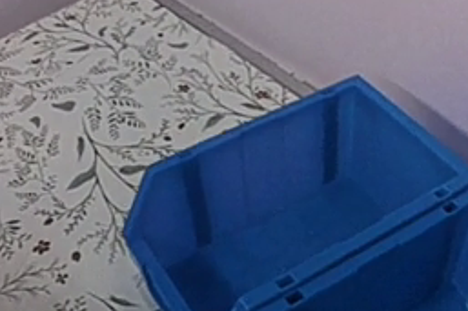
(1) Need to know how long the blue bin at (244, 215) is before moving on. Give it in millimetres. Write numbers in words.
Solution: two hundred forty-four millimetres
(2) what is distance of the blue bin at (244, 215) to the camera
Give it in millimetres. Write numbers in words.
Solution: five hundred fifty-two millimetres
